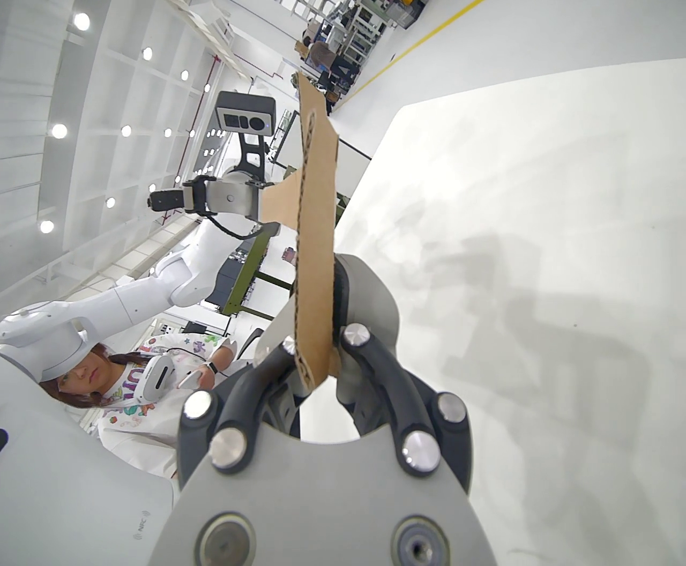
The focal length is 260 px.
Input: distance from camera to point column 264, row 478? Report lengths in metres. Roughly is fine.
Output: 0.05 metres
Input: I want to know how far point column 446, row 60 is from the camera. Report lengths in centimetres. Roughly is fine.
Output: 155 centimetres
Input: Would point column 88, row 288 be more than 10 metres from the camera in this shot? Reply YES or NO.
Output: NO
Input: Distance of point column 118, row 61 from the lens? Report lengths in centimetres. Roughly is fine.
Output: 364 centimetres
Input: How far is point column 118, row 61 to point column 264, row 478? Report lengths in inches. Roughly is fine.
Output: 236 inches
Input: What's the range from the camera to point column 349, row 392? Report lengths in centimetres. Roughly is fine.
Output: 9 centimetres
